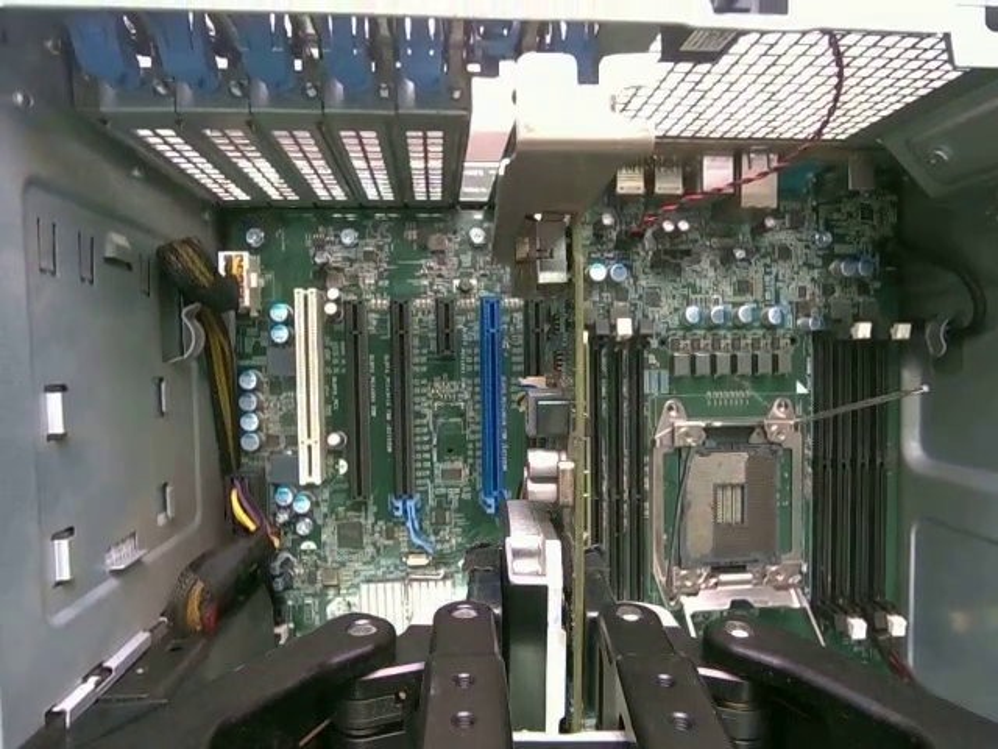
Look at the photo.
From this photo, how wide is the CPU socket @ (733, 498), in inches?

3.0 in

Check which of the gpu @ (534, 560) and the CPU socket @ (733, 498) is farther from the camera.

The CPU socket

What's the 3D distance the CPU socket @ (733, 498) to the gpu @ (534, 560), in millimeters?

203 mm

